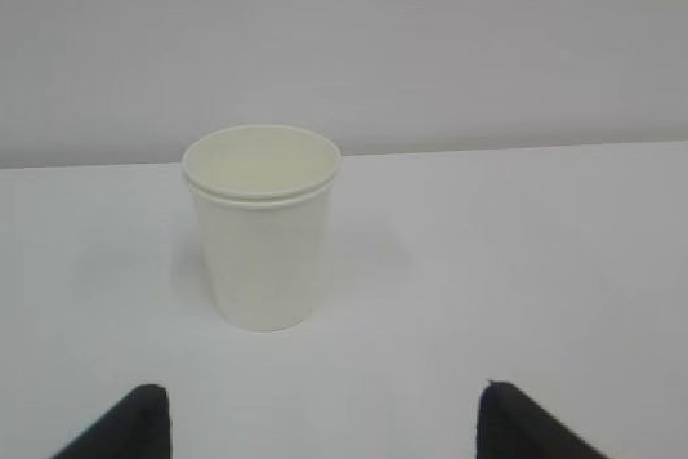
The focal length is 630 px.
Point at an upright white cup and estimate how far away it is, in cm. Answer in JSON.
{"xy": [260, 228], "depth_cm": 27.6}
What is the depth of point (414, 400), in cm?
28.6
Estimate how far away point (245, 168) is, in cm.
31.3
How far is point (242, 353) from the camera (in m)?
0.310
